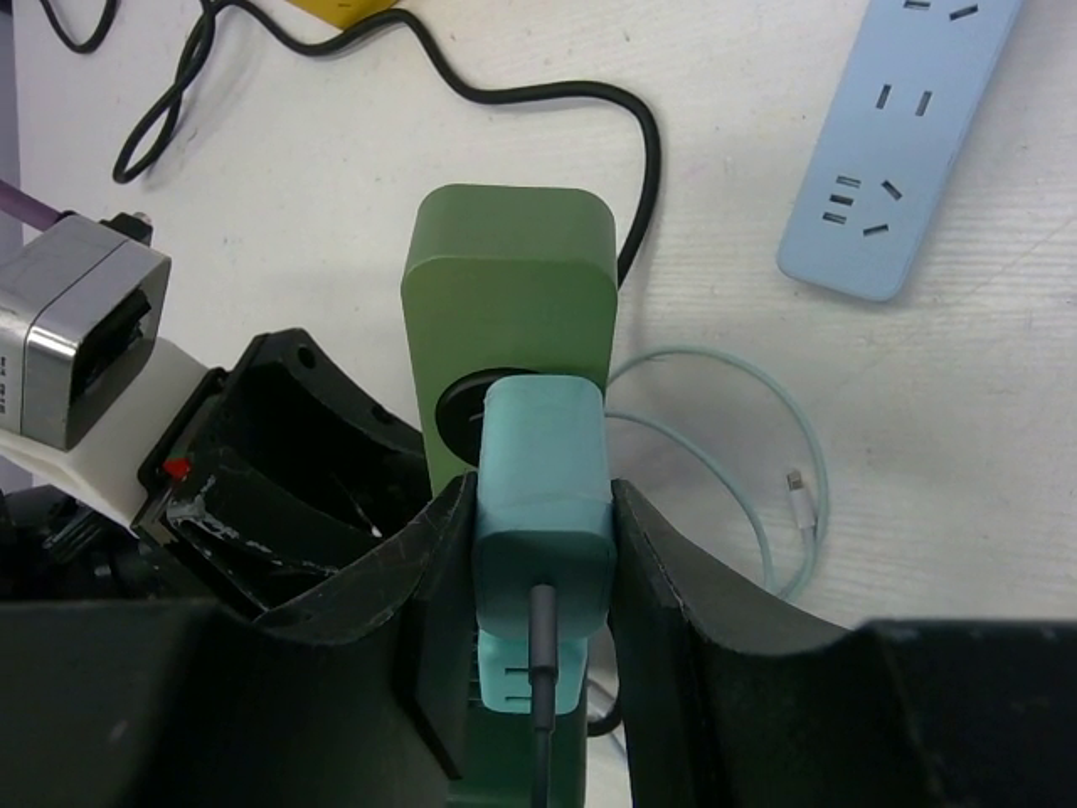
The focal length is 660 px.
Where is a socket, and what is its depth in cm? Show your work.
Position in the image: (926, 54)
Endpoints: (831, 107), (954, 158)
Span in the image = √((954 − 831)² + (158 − 107)²) = 133 px
Real span ≈ 4.3 cm
Distance from the camera = focal length × real span / span in the image = 660 × 4.3 / 133 = 21.3 cm
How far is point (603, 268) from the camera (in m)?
0.137
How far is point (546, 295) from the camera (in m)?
0.141
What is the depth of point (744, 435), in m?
0.281
